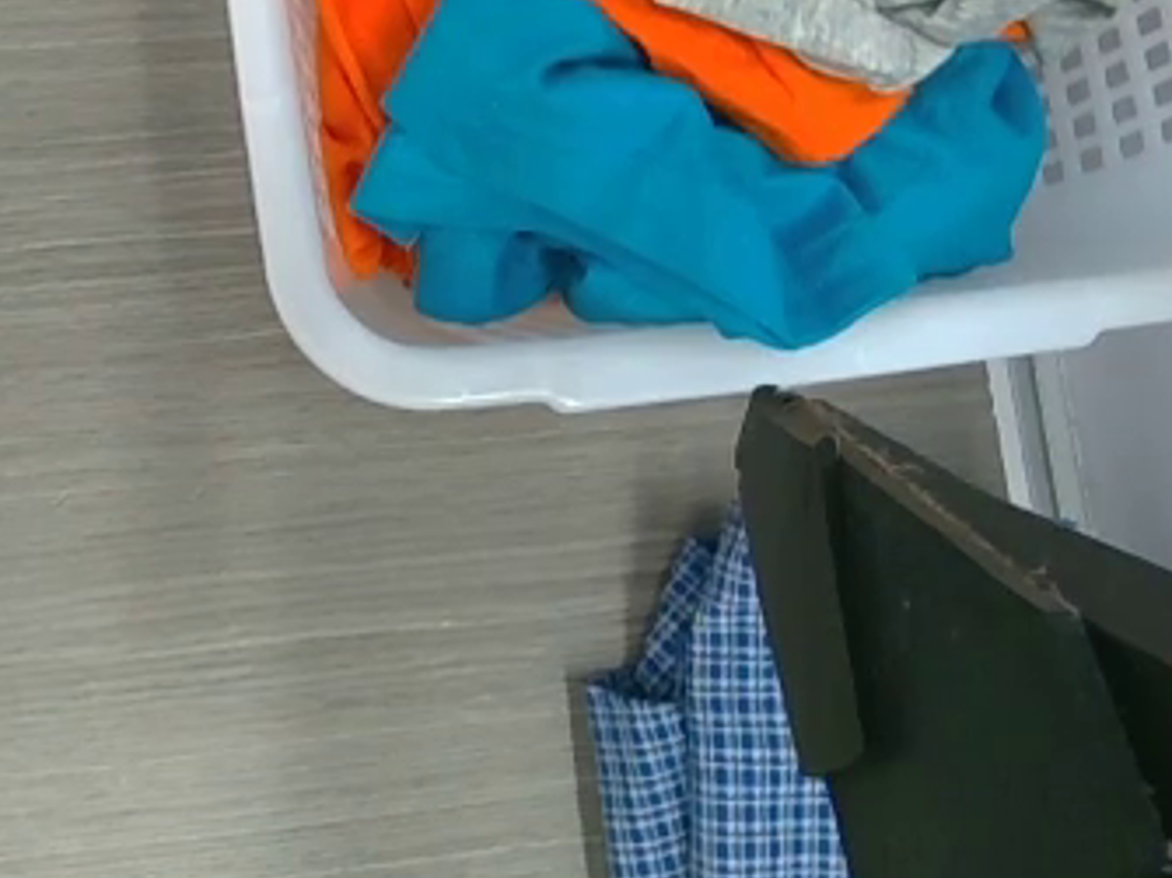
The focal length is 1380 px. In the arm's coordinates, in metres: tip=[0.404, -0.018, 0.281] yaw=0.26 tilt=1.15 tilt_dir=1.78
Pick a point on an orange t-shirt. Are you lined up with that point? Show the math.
Orange t-shirt: at (809, 117)
Spot straight below the gripper: (270, 563)
Offset right in the image ≈ 0.123 m
Offset up in the image ≈ 0.100 m
Image right, in the arm's axes = (cos(yaw), sin(yaw)) = (cos(0.26), sin(0.26)) = (0.966, 0.257)
Image up, in the arm's axes = (-sin(yaw), cos(yaw)) = (-0.257, 0.966)
Move = offset right × image right + offset up × image up = 0.123 × (0.966, 0.257) + 0.100 × (-0.257, 0.966) = (0.093, 0.128) m
New position = tip + move = (0.404, -0.018) + (0.093, 0.128) = (0.497, 0.110) m
Length of the move = √(0.093² + 0.128²) = 0.158 m
Lined up (within 0.02 m)? 0.158 ≥ 0.02, so no
